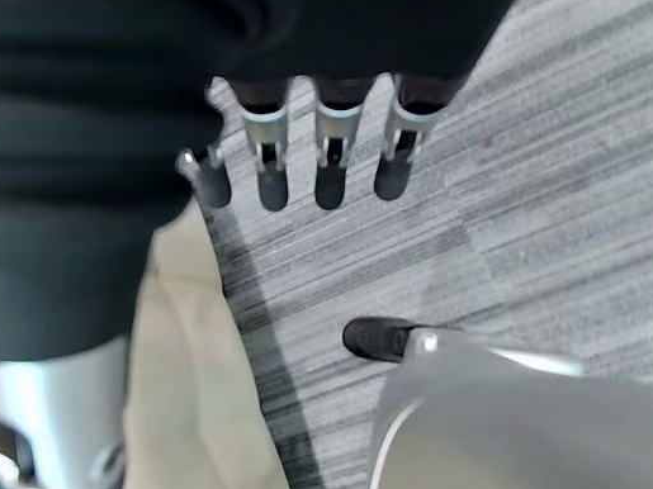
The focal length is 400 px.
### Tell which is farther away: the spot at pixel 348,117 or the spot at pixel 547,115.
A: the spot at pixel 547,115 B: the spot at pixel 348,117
A: the spot at pixel 547,115

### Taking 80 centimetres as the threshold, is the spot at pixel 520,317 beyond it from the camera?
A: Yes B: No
B: No

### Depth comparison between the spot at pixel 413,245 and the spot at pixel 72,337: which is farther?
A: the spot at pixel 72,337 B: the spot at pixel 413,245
B: the spot at pixel 413,245

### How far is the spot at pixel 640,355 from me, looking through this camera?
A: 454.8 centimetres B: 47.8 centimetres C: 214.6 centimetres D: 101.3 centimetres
B: 47.8 centimetres

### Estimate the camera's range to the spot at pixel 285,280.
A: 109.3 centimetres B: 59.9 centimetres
B: 59.9 centimetres

